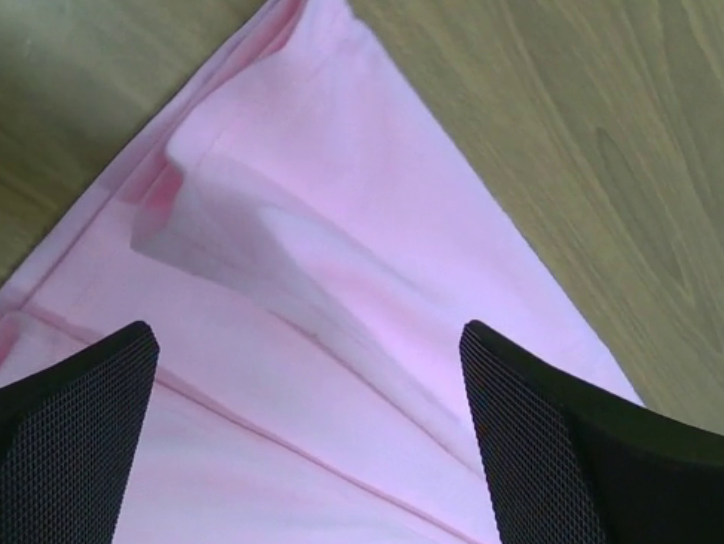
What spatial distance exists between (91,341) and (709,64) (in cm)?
34.8

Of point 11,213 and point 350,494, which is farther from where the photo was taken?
point 350,494

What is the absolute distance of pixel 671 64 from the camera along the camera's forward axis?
314 mm

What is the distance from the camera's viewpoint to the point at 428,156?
0.24 m

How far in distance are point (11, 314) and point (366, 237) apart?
0.430 ft

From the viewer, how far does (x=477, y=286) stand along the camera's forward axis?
0.933ft

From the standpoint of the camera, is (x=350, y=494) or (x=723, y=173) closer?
(x=350, y=494)

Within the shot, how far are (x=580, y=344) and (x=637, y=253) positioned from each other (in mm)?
64

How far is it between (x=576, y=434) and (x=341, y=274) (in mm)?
160

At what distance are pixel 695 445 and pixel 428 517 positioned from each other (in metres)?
0.27

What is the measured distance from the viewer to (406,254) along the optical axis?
25.4 centimetres

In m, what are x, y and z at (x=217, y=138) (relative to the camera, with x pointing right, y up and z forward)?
(-0.048, 0.044, 0.192)

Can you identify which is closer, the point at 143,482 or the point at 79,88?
the point at 79,88

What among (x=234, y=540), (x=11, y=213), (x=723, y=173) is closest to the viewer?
(x=11, y=213)

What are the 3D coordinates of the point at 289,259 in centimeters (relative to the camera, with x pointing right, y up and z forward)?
(-2.8, 0.5, 22.2)

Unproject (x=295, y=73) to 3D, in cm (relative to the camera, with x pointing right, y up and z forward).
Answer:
(-2.3, 6.9, 19.9)

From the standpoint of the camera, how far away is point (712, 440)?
0.256 ft

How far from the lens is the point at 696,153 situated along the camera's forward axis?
35.4 cm

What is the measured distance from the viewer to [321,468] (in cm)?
26.6

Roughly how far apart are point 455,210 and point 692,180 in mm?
189

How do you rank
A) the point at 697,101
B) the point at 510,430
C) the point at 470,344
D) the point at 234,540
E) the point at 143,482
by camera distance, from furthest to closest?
the point at 697,101
the point at 234,540
the point at 143,482
the point at 470,344
the point at 510,430

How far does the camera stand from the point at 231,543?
25.1 centimetres

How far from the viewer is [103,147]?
0.17m
